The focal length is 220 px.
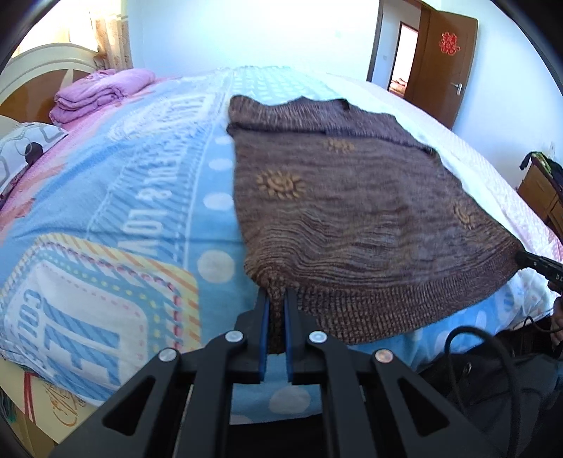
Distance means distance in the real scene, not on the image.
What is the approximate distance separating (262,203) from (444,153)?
514 mm

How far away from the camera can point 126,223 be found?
181 mm

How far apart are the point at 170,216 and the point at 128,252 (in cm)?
5.5

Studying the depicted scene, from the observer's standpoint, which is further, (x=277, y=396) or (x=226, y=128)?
(x=226, y=128)

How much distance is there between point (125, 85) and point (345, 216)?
3.487ft

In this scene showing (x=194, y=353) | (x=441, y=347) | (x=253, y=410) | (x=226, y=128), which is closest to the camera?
(x=194, y=353)

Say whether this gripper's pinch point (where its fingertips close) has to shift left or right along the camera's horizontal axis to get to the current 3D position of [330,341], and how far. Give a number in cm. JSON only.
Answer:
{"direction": "right", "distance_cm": 2.1}

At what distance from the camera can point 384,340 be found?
146mm

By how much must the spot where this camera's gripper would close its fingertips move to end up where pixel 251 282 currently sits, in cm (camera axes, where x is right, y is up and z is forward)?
(-1.8, 0.3, 3.2)

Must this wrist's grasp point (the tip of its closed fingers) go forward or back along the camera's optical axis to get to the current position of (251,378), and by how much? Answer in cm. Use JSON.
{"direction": "back", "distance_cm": 6.7}

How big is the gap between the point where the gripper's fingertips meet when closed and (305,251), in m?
0.044

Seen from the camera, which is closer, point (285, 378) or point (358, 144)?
point (285, 378)

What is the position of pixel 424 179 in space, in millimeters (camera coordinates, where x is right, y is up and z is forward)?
(234, 96, 269)

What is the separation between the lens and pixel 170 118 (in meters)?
0.379

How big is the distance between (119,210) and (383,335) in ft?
0.915

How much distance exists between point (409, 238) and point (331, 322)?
13.0 cm

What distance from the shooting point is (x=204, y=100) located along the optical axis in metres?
0.452

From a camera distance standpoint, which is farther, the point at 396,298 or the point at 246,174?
the point at 246,174

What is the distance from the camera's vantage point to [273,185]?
0.730ft

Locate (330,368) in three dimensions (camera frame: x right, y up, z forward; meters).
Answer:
(0.018, -0.041, 0.059)

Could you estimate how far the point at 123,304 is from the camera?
136mm

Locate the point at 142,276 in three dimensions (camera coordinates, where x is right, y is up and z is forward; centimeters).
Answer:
(-11.0, -3.0, 15.3)

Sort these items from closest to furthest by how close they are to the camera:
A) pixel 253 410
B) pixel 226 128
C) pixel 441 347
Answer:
pixel 253 410 → pixel 441 347 → pixel 226 128

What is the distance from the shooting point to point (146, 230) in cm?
17.8

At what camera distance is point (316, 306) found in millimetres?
137

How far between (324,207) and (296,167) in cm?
7.6

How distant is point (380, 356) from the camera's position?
0.202ft
